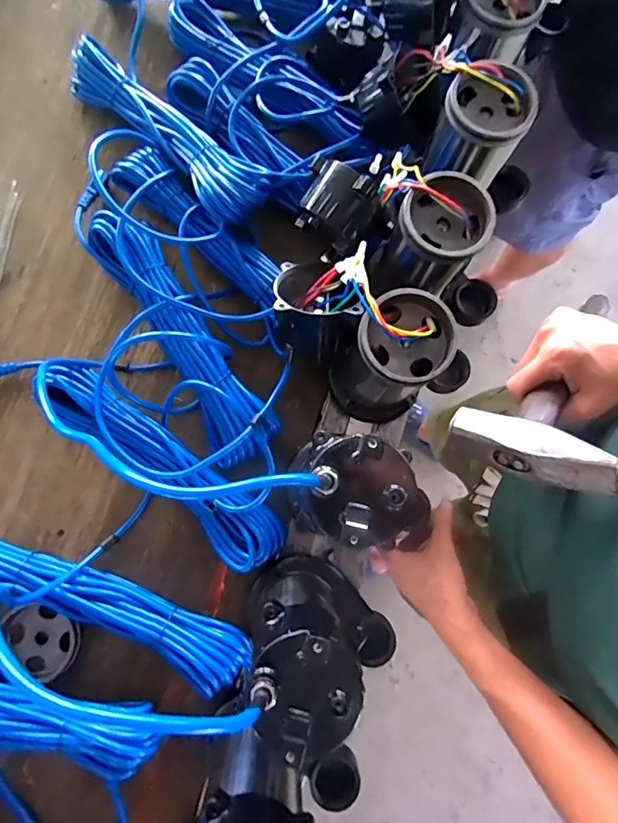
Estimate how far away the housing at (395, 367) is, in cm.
49.3
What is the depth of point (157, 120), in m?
0.563
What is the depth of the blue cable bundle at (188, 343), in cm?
56.4
